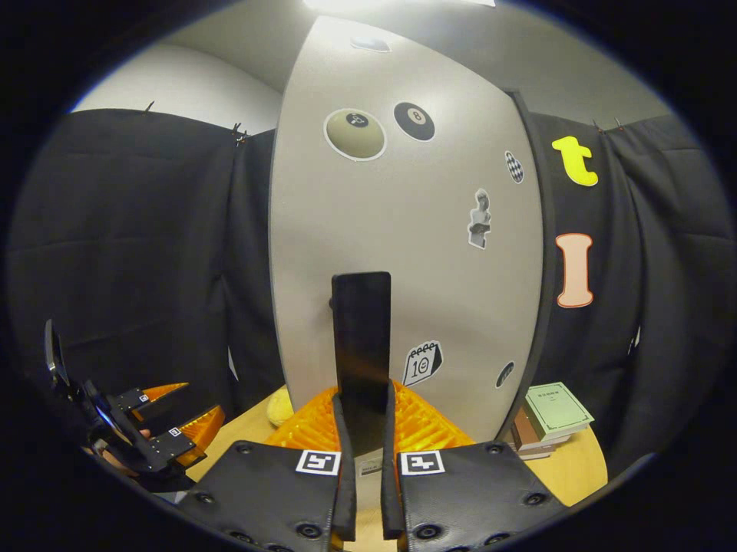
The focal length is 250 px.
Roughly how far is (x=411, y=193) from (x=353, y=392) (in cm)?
12.6

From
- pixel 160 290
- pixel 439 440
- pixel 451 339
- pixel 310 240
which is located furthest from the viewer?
pixel 160 290

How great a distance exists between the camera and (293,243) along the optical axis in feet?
0.340

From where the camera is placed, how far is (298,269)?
0.106 m

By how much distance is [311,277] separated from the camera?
10.9cm

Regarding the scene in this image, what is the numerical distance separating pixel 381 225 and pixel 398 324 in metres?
0.063

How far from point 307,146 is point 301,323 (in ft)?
0.319

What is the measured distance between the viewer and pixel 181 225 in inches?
15.12

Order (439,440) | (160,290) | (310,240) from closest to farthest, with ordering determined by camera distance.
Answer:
(439,440)
(310,240)
(160,290)

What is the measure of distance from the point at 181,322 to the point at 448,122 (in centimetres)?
50.1

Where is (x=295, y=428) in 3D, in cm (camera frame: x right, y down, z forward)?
(-3.2, 7.5, 8.5)

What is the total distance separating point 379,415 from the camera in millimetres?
114

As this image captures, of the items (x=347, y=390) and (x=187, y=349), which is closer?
(x=347, y=390)

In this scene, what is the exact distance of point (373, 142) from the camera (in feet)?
0.406

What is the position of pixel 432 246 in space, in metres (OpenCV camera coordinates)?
(0.037, -0.020, 0.139)

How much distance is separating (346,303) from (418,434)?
71 millimetres

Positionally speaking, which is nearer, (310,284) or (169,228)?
(310,284)

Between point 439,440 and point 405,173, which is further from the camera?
point 405,173

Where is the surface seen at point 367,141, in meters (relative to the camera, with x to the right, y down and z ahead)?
(-0.001, -0.088, 0.122)

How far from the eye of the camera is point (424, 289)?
0.139 metres

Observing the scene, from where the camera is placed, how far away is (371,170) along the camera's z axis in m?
0.124

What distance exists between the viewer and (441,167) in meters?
0.139

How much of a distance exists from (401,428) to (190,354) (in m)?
0.439
